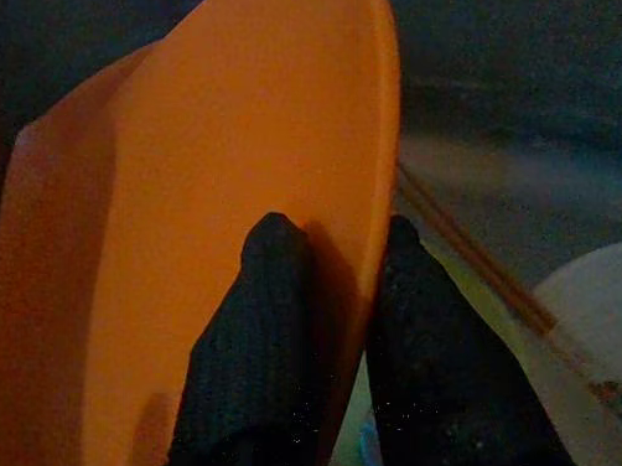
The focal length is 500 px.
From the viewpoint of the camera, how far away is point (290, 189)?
11.5 centimetres

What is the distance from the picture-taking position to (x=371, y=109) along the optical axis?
0.289 ft

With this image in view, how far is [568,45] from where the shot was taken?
0.258 m

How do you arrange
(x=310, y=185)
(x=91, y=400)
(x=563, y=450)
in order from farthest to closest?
(x=91, y=400) → (x=310, y=185) → (x=563, y=450)

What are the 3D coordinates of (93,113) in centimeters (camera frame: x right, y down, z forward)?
(-11.0, -6.0, 24.2)

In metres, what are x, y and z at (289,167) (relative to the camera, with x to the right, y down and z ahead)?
(-0.005, -0.016, 0.118)

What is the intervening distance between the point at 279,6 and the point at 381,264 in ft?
0.297

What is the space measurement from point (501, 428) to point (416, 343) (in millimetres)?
14

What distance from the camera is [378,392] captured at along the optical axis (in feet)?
0.229

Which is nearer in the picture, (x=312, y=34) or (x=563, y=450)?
(x=563, y=450)

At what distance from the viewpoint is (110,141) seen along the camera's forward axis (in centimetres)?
22.4

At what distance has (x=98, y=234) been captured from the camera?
0.667ft

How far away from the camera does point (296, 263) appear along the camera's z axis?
0.253ft

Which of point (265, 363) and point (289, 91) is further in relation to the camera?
point (289, 91)

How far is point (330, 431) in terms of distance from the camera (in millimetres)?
75

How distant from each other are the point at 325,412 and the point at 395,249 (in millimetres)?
27

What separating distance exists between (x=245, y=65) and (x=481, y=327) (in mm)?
109

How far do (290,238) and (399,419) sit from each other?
0.032 m

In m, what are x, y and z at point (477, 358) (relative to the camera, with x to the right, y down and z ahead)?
(0.021, 0.016, 0.063)

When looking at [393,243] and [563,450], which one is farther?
[393,243]

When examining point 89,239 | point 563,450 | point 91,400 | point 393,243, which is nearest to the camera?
point 563,450

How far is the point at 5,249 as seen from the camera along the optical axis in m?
0.253
